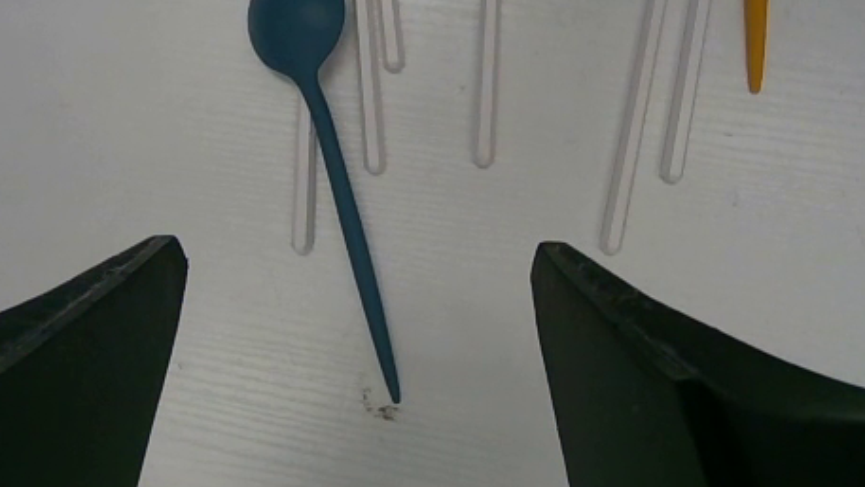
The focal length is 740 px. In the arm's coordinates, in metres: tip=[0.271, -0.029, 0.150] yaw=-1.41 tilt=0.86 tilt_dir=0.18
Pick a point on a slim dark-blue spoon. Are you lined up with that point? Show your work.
Slim dark-blue spoon: pixel (326, 150)
Going straight down, the gripper lands at: (379, 207)
Gap right in the picture ≈ -0.020 m
Gap up in the picture ≈ 0.021 m
Picture right, in the arm's axes = (cos(yaw), sin(yaw)) = (cos(-1.41), sin(-1.41)) = (0.160, -0.987)
Picture up, in the arm's axes = (-sin(yaw), cos(yaw)) = (0.987, 0.160)
Move = gap right × picture right + gap up × picture up = -0.020 × (0.160, -0.987) + 0.021 × (0.987, 0.160) = (0.018, 0.023) m
Target = tip + move = (0.271, -0.029) + (0.018, 0.023) = (0.289, -0.006) m
Distance to move = √(0.018² + 0.023²) = 0.029 m
Lined up (within 0.02 m)? 0.029 ≥ 0.02, so no
